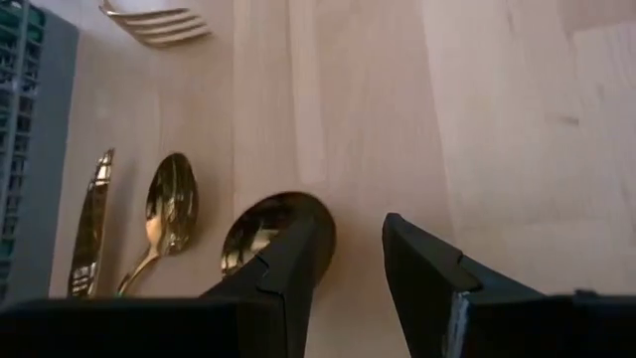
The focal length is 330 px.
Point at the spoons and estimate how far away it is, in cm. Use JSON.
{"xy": [171, 213], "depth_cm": 14.7}
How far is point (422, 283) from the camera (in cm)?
7.5
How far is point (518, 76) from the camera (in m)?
0.125
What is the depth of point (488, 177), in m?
0.123
